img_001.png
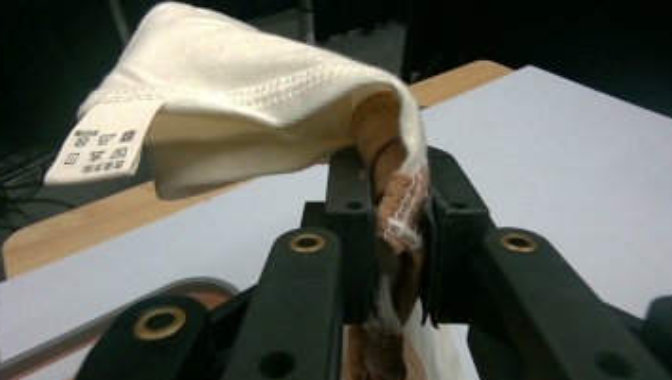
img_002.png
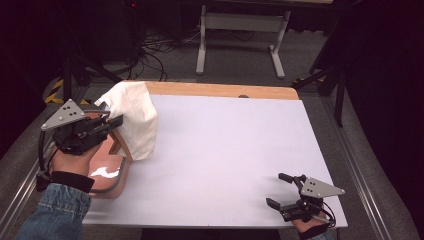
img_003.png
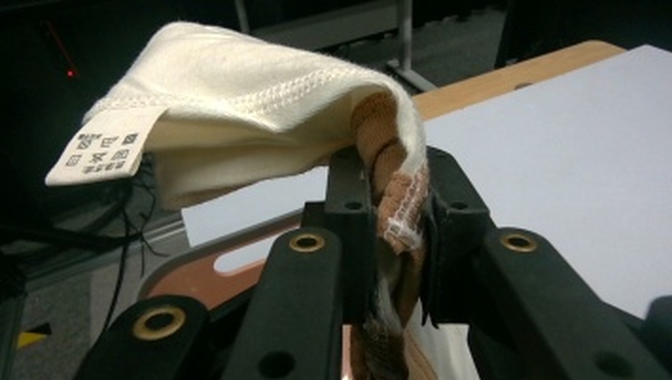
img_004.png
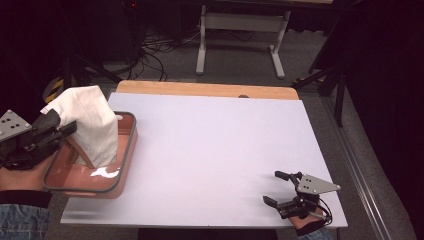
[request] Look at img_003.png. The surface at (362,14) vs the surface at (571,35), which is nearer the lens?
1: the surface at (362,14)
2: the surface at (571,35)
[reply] 2
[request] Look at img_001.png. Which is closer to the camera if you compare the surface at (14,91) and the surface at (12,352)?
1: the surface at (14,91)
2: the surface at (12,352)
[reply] 2
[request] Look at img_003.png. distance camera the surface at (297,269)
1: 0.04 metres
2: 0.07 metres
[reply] 2
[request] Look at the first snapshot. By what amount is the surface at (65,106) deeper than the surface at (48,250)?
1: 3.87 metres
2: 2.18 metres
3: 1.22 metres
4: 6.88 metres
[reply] 3
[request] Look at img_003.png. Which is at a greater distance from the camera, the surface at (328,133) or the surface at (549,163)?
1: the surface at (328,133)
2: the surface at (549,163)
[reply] 2
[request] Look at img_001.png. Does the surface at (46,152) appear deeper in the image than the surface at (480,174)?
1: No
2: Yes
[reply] 2
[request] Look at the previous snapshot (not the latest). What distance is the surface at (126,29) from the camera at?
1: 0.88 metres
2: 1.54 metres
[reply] 2
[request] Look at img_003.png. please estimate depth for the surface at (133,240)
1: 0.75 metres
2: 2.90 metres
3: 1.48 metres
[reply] 3
